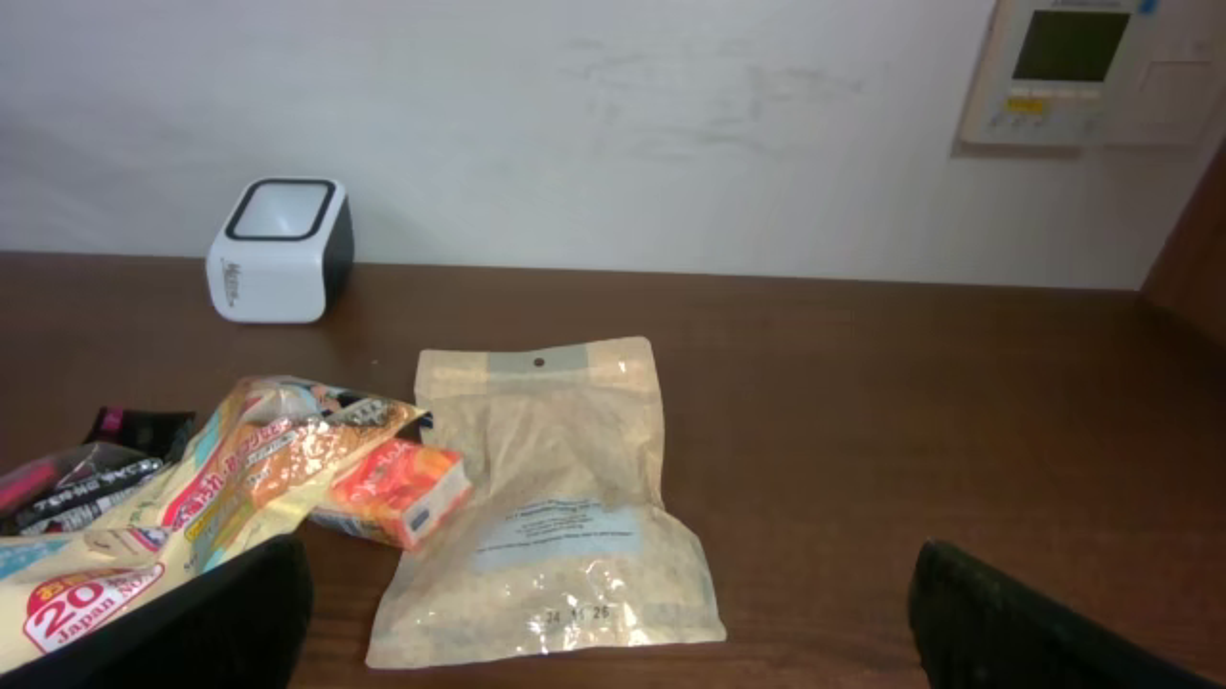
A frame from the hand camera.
**If the picture were mirrored top-to-bottom, would the white barcode scanner then sit nearer the top edge than the packet at (389, 500)?**
no

**Would you be wrong to say the white barcode scanner is in neither the centre nor the right of the picture?**
no

**In a depth map where nearer surfaces are rendered brighter, which of the white barcode scanner or the beige pouch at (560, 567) would appear darker?**
the white barcode scanner

**Does a tool sliding straight from the white barcode scanner to the beige pouch move toward the image's left edge?**
no

**If a depth image from this camera shows near things brighter, would the beige pouch appear darker than the white barcode scanner?**
no

**Moving your eyes downward from the top of the picture, which do you hit first: the white barcode scanner or the beige pouch?**
the white barcode scanner

